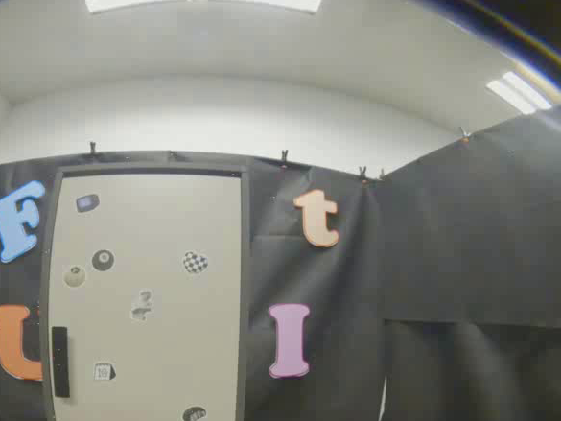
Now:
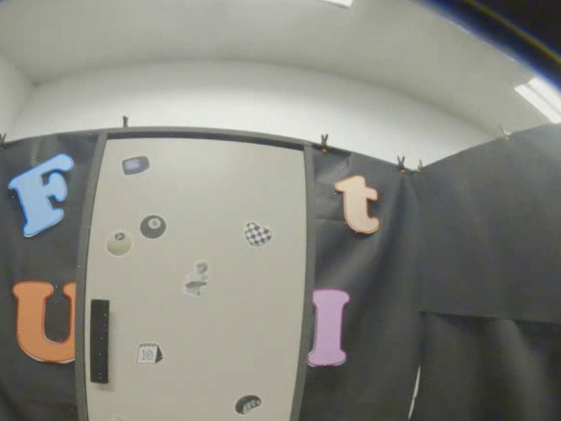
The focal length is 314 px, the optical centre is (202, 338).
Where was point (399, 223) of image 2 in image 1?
[361, 234]
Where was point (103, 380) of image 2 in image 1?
[65, 395]
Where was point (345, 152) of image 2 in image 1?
[305, 166]
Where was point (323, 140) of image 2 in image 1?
[283, 156]
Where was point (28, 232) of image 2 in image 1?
[4, 258]
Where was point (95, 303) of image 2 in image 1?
[55, 330]
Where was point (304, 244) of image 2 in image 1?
[239, 269]
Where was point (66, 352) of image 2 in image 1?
[40, 371]
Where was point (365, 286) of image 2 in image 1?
[327, 297]
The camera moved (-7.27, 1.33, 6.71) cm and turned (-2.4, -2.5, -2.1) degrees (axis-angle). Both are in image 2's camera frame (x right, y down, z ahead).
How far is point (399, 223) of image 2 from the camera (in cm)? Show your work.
Same point in image 1: (361, 234)
Lens distortion: too large to triangulate
Estimated depth ~ 102.5 cm
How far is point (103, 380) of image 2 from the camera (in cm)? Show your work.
Same point in image 1: (65, 395)
Lens distortion: too large to triangulate
Estimated depth ~ 50.4 cm
